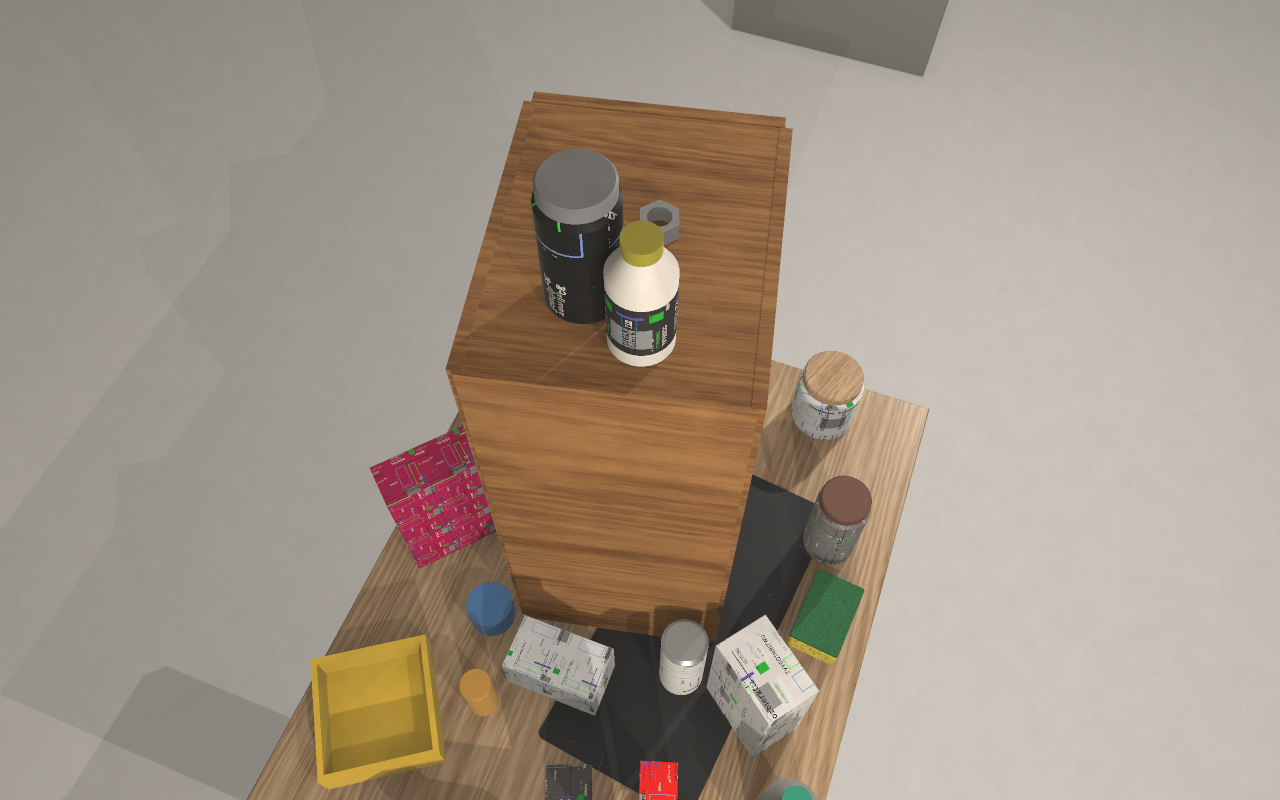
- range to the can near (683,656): 42.9 inches
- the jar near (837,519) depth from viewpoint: 46.1 inches
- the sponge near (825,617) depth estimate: 47.8 inches
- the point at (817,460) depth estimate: 53.8 inches
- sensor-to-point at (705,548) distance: 38.3 inches
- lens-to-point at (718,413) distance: 29.4 inches
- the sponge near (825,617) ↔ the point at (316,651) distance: 48.9 inches
